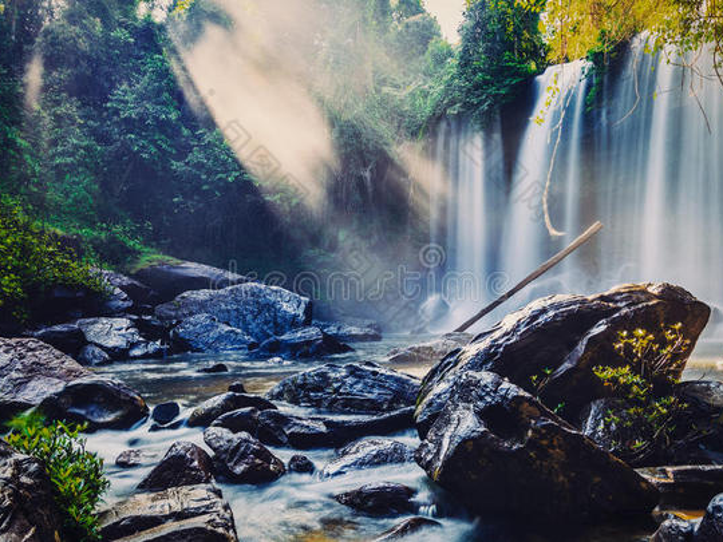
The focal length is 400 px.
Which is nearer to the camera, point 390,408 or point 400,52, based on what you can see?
point 390,408

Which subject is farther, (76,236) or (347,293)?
(347,293)

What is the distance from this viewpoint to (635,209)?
60.3ft

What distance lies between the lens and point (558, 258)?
6069 mm

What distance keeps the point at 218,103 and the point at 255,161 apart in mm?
5109

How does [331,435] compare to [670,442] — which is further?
[331,435]

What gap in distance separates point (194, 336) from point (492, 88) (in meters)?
16.7

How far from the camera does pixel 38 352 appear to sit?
6.06 metres

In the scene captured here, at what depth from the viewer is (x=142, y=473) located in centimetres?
377

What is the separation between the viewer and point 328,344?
1169 centimetres

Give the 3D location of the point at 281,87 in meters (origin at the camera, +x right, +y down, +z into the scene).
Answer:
(-4.74, -10.92, 23.80)

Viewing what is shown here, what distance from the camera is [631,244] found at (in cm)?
1866

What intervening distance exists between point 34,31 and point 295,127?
614 inches

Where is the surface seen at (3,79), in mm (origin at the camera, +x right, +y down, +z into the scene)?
(-17632, -9429, 19881)

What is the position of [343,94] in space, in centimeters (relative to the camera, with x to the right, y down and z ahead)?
(-101, -990, 2236)

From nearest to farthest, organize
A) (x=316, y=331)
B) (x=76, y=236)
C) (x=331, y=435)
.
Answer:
(x=331, y=435) → (x=316, y=331) → (x=76, y=236)

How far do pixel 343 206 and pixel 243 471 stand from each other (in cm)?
2039

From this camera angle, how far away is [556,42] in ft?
15.9

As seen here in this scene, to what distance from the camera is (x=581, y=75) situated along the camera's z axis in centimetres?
1658

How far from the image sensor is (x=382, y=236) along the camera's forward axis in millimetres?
23111

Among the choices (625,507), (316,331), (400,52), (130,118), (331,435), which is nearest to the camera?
(625,507)

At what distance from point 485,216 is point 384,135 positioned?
7161mm

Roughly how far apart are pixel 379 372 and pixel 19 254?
9852 mm
